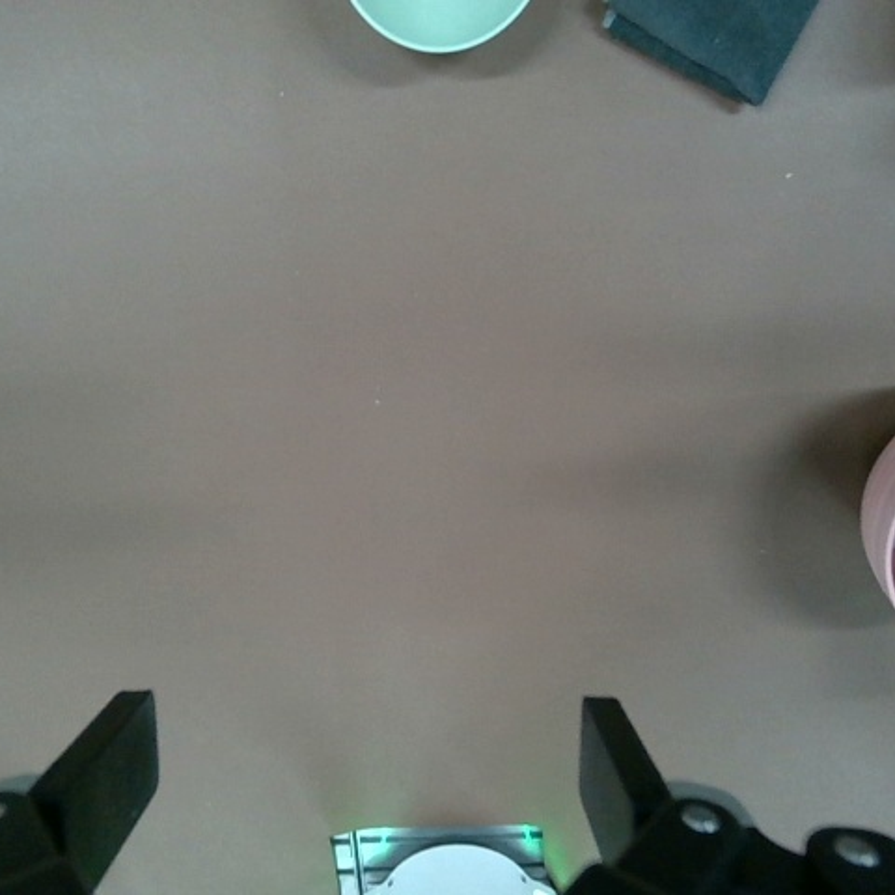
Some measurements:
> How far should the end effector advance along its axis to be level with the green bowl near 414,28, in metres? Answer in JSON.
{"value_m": 0.296}
